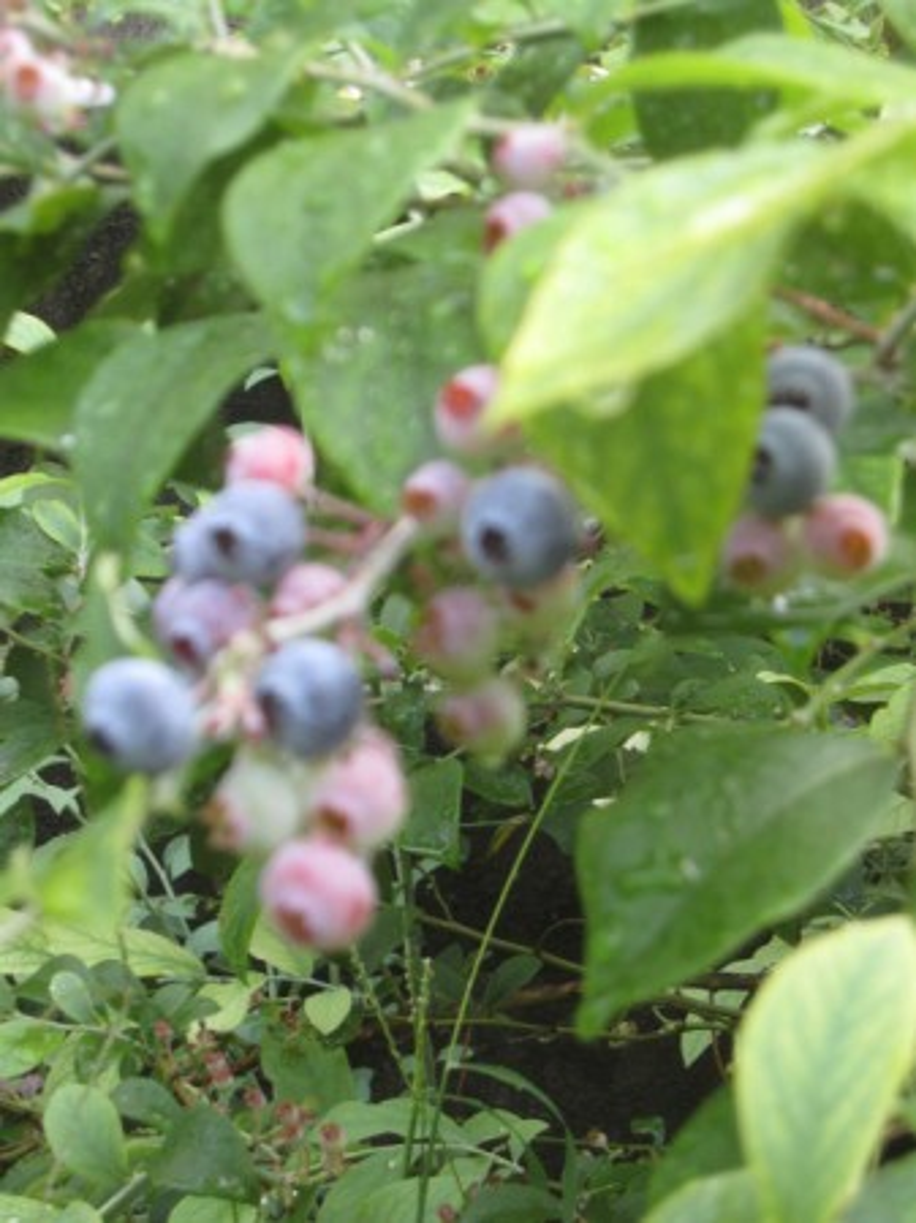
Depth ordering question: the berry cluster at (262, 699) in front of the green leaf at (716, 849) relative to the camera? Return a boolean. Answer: true
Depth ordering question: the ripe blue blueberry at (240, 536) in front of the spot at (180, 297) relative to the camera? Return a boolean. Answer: true
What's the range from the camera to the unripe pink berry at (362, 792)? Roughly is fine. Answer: 28 cm from the camera.
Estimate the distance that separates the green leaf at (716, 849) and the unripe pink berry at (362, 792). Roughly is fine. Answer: The distance is about 5 cm.
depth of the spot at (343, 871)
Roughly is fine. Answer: Roughly 27 cm from the viewpoint.
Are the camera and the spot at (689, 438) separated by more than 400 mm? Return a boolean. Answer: false
